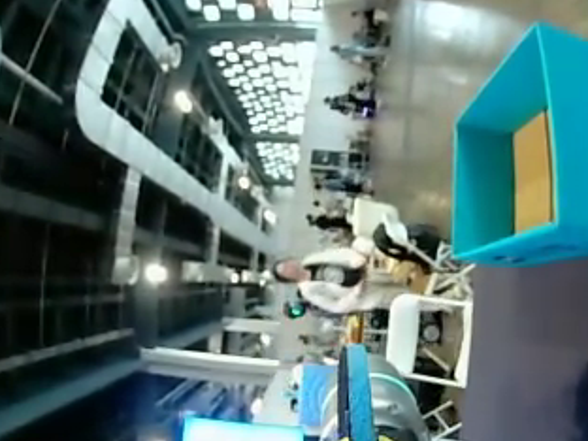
- the insole at (359, 398) depth (from camera) (m): 0.11
- more distant of the surface at (136, 294) / the surface at (300, 81): surface at (300, 81)
- the surface at (240, 164)/the surface at (515, 417) closer to camera: surface at (515, 417)
- the insole at (359, 398) to the surface at (136, 294) dist (m): 7.40
- depth at the surface at (164, 112) (m): 7.23
- the surface at (411, 97) compared to the surface at (343, 185), nearer: surface at (411, 97)
- est. distance the surface at (343, 185) to the surface at (164, 112) (m): 3.77
